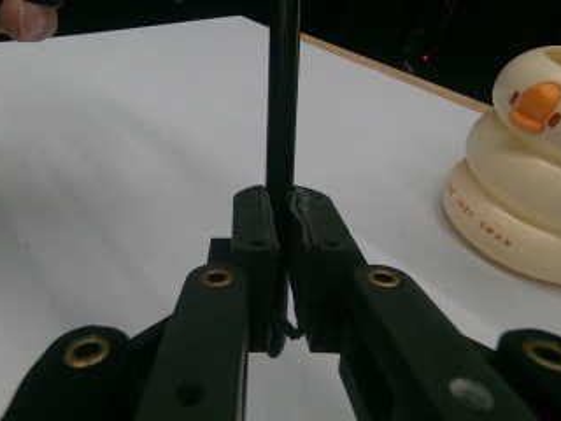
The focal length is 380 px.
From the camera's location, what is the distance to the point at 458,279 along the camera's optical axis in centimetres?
20.8

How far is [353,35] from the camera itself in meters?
1.407

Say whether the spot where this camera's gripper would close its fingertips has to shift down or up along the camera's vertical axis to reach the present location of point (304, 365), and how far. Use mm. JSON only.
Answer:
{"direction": "down", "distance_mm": 54}

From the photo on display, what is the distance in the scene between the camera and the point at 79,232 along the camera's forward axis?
18.8 centimetres

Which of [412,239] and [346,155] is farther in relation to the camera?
[346,155]

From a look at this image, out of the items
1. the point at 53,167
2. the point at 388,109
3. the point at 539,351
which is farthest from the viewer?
the point at 388,109

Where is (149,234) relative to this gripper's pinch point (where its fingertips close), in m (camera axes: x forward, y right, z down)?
(0.083, -0.068, 0.004)

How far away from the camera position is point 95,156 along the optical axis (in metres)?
0.239

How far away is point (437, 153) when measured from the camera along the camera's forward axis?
319mm

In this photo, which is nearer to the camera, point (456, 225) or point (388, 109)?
point (456, 225)

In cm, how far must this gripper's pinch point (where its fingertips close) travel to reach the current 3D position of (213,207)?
11.4

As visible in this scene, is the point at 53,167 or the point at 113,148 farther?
the point at 113,148

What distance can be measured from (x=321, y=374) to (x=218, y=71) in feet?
1.066

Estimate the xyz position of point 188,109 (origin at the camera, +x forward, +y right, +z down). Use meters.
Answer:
(0.311, -0.077, -0.084)

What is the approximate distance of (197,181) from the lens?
23.7cm

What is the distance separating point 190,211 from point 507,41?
65.37 inches

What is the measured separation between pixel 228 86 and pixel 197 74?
39 mm

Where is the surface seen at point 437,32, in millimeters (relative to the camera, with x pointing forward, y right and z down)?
(1807, 714, -817)

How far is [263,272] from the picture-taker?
7.8 cm

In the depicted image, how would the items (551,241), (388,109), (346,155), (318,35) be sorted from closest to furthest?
(551,241), (346,155), (388,109), (318,35)

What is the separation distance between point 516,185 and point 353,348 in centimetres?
16.2

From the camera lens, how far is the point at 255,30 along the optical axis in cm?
51.9

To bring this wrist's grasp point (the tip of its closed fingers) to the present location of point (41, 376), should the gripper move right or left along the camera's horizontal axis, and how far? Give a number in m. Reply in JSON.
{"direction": "left", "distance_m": 0.031}

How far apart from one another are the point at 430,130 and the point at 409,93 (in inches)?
3.39

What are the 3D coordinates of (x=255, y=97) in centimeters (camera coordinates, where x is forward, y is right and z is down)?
(35.0, -2.4, -10.4)

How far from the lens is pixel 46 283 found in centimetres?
16.1

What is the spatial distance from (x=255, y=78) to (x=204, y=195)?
20.3 cm
